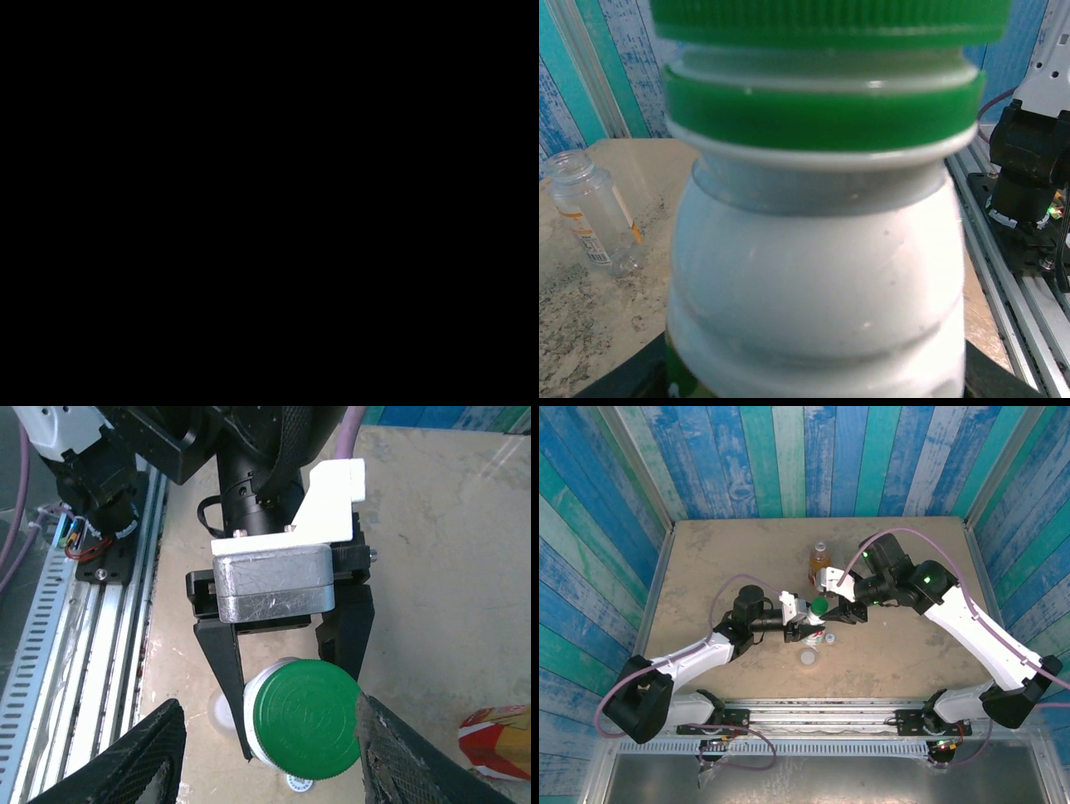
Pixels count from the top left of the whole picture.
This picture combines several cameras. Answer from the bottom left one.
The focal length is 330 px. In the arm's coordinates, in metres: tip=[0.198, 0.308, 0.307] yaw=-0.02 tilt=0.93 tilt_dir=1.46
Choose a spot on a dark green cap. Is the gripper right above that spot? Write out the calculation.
Dark green cap: pixel (308, 717)
Going straight down, the gripper lands at: (266, 718)
Gap right in the picture ≈ 0.014 m
Gap up in the picture ≈ 0.000 m
Picture right, in the arm's axes = (cos(yaw), sin(yaw)) = (cos(-0.02), sin(-0.02)) = (1.000, -0.020)
Picture up, in the arm's axes = (-sin(yaw), cos(yaw)) = (0.020, 1.000)
Move = gap right × picture right + gap up × picture up = 0.014 × (1.000, -0.020) + 0.000 × (0.020, 1.000) = (0.014, 0.000) m
New position = tip + move = (0.198, 0.308) + (0.014, 0.000) = (0.212, 0.308) m
Distance to move = √(0.014² + 0.000²) = 0.014 m
Lined up (within 0.02 m)? 0.014 < 0.02, so yes
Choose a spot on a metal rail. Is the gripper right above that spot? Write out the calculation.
Metal rail: pixel (92, 639)
Going straight down, the gripper lands at: (266, 718)
Gap right in the picture ≈ -0.190 m
Gap up in the picture ≈ 0.120 m
Picture right, in the arm's axes = (cos(yaw), sin(yaw)) = (cos(-0.02), sin(-0.02)) = (1.000, -0.020)
Picture up, in the arm's axes = (-sin(yaw), cos(yaw)) = (0.020, 1.000)
Move = gap right × picture right + gap up × picture up = -0.190 × (1.000, -0.020) + 0.120 × (0.020, 1.000) = (-0.188, 0.124) m
New position = tip + move = (0.198, 0.308) + (-0.188, 0.124) = (0.010, 0.432) m
Distance to move = √((-0.188)² + 0.124²) = 0.225 m
Lined up (within 0.02 m)? 0.225 ≥ 0.02, so no
